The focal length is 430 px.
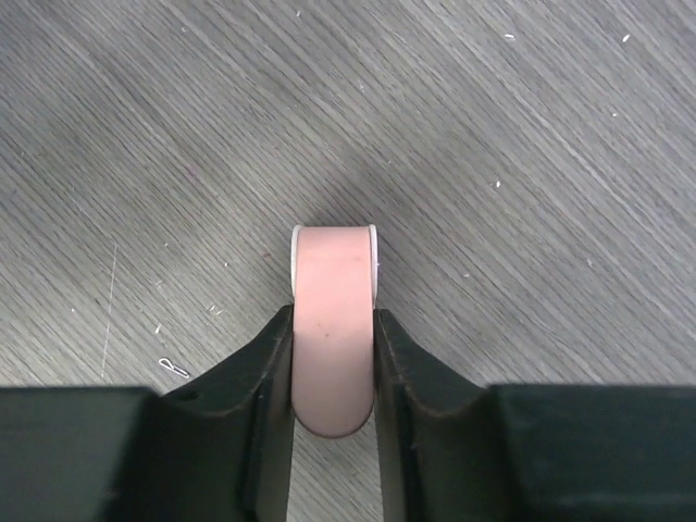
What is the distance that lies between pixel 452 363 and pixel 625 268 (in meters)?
0.073

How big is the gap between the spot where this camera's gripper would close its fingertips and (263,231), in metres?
0.041

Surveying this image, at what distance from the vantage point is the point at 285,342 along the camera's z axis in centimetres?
11.0

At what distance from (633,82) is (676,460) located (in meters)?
0.169

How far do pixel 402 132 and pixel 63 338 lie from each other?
0.148 meters

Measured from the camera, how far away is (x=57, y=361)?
6.29 inches

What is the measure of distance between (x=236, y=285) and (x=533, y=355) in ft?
0.371

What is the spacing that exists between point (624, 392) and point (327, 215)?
5.08 inches

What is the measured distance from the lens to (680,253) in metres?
0.156

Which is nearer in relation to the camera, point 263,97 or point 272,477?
point 272,477

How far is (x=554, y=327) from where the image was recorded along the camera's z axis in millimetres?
157

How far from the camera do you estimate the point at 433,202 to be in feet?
0.514

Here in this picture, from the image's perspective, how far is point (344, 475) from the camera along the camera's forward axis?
0.160 m

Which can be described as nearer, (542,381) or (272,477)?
(272,477)

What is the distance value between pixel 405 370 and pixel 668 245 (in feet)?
0.425

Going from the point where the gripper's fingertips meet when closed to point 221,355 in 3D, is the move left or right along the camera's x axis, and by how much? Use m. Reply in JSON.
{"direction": "left", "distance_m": 0.043}

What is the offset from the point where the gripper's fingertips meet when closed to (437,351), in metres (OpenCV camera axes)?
(0.038, 0.014, 0.009)

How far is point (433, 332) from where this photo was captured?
158 mm

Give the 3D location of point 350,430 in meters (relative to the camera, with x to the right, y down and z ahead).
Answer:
(0.002, 0.041, 0.106)

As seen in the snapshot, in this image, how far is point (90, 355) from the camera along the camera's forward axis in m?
0.160

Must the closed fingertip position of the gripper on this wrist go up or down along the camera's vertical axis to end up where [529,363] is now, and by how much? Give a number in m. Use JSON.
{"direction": "down", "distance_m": 0.018}

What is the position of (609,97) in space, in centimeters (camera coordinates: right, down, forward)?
(9.8, -6.2, 15.5)

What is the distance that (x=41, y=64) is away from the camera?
0.515ft

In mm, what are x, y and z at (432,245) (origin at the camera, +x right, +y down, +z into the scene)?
(33, -8, 157)

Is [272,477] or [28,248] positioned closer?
[272,477]
